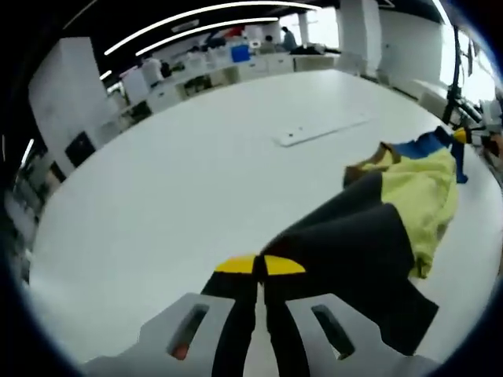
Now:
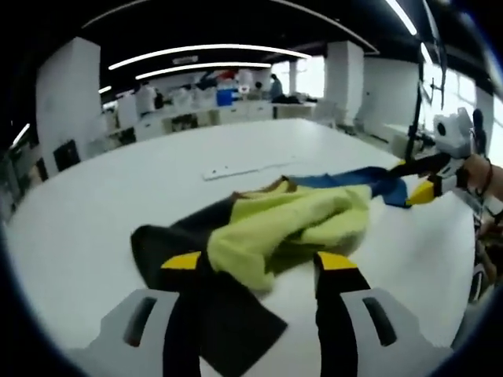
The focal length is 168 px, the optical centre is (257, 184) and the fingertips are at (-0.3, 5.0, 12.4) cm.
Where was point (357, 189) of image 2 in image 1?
[448, 158]
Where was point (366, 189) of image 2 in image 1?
[452, 158]
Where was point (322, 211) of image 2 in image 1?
[444, 185]
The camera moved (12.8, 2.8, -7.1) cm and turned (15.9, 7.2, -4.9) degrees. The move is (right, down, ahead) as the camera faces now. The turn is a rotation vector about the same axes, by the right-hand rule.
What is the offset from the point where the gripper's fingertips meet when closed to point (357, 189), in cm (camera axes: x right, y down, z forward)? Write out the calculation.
In image 1: (448, 158)
Lens distortion: too large to triangulate
Estimated depth ≈ 24.9 cm
Right of the camera ≈ 16.9 cm
Down from the camera ≈ 0.9 cm
From the fingertips = (right, down, depth) - fingertips = (16.9, 0.9, 24.9) - (-0.3, 5.0, 12.4) = (17.2, -4.1, 12.5) cm
Is that point where the fingertips would close? no
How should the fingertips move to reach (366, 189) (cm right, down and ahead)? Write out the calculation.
In image 1: (452, 158)
Lens distortion: too large to triangulate
Estimated depth ≈ 26.7 cm
Right of the camera ≈ 20.5 cm
Down from the camera ≈ 1.0 cm
From the fingertips = (right, down, depth) - fingertips = (20.5, 1.0, 26.7) - (-0.3, 5.0, 12.4) = (20.8, -4.0, 14.3) cm
Is that point where the fingertips would close? no
